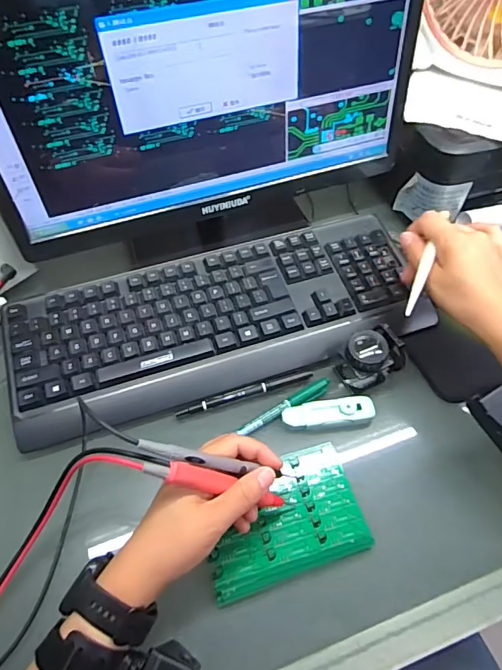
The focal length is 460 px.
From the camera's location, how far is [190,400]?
45.4 centimetres

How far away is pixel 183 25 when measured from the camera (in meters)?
0.390

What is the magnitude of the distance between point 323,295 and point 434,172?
209mm

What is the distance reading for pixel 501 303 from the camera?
0.384m

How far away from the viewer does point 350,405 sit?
1.437ft

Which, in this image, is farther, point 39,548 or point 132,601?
point 39,548

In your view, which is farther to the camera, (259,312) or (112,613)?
(259,312)

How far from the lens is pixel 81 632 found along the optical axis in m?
0.291

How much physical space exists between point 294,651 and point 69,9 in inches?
20.54

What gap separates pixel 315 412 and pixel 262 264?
0.178m

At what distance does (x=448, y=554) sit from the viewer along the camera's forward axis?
0.379 meters

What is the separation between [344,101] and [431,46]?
18.9 centimetres

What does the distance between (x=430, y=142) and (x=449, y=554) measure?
0.427 metres

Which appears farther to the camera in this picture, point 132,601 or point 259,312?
point 259,312

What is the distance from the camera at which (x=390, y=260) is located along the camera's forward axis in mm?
532

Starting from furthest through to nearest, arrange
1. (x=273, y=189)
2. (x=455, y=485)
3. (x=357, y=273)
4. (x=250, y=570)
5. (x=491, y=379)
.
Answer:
(x=273, y=189), (x=357, y=273), (x=491, y=379), (x=455, y=485), (x=250, y=570)

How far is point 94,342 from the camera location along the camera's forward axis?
457mm

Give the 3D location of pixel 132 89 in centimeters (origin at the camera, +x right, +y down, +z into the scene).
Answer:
(-10.6, -21.9, 41.0)

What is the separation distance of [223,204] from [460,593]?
0.433 meters

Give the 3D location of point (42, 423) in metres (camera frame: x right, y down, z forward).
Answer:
(-0.191, 0.081, 0.421)

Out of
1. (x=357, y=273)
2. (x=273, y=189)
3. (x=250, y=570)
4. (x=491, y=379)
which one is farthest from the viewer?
(x=273, y=189)

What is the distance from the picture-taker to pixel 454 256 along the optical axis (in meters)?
0.400

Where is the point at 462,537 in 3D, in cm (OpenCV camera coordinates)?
(17.8, 17.0, 38.6)
